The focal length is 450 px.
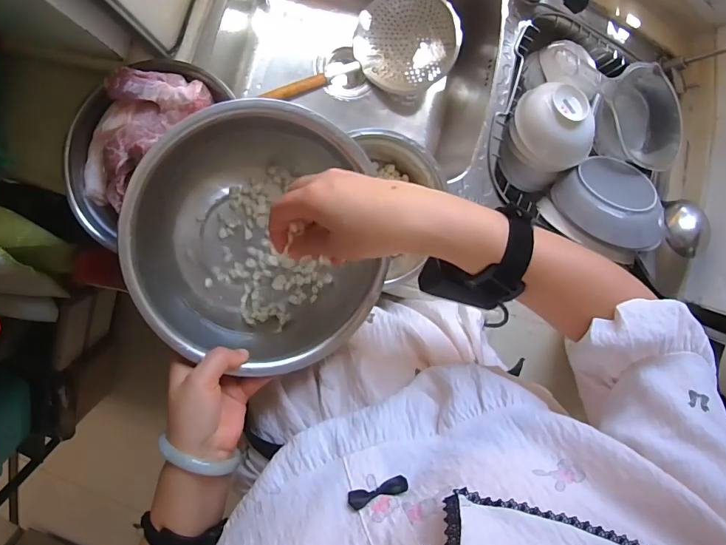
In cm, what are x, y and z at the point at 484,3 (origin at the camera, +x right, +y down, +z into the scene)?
(19.9, -38.5, 57.1)

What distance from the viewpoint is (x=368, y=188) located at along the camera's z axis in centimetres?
30.9

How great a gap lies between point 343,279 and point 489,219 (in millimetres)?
173

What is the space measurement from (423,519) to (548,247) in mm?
196

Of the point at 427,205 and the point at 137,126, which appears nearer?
the point at 427,205

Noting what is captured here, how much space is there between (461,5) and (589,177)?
1.049ft

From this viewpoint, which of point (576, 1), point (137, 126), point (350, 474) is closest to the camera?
point (350, 474)

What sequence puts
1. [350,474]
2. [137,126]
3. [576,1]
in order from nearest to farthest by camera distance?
[350,474] < [137,126] < [576,1]

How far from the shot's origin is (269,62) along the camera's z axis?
67.9 cm

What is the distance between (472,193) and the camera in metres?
0.59

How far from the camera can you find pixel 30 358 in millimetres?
747

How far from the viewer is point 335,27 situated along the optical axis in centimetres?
68.5

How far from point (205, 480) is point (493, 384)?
23.7 centimetres

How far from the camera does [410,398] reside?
0.35 meters

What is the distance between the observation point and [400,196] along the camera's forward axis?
12.09 inches

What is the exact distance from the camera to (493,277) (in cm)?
31.4

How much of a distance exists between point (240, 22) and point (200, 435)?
0.60m

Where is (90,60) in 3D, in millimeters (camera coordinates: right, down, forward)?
(-333, -264, 444)

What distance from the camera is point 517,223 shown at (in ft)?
1.01

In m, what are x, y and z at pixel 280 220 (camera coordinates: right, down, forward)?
(-0.064, -0.040, 0.347)

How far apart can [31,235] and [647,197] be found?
0.79 metres
